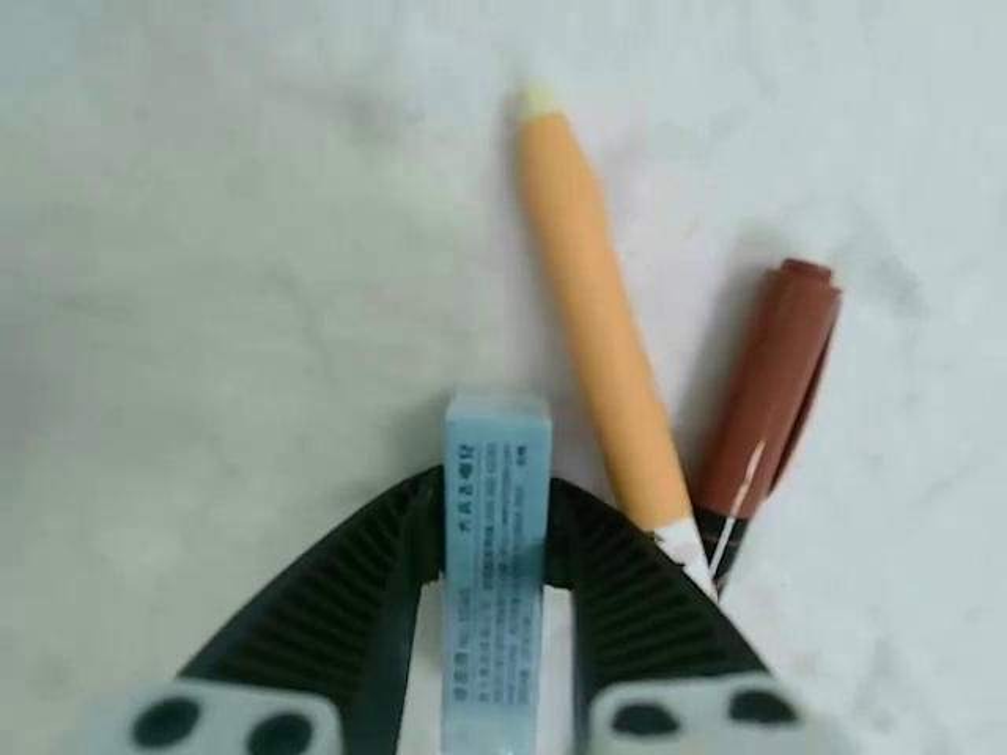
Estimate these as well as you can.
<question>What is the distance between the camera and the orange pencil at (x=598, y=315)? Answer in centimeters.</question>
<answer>12.4 cm</answer>
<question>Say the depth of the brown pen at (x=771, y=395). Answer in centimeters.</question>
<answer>12.7 cm</answer>
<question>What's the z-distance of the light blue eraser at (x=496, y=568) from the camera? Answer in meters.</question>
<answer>0.120 m</answer>
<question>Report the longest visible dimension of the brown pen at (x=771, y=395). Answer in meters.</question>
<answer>0.057 m</answer>
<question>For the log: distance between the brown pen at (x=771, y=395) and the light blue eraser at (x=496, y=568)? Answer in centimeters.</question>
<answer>5.8 cm</answer>
